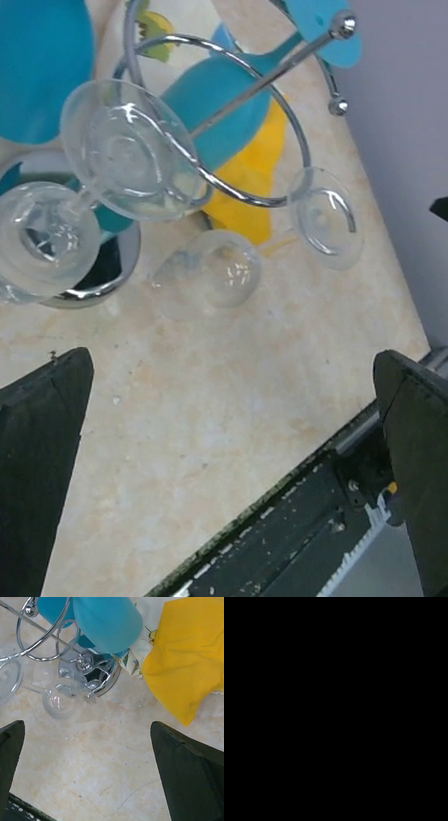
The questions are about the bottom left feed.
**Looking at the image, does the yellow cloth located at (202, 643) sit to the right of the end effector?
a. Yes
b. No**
a. Yes

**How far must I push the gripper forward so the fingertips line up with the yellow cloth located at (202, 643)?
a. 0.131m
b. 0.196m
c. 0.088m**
b. 0.196m

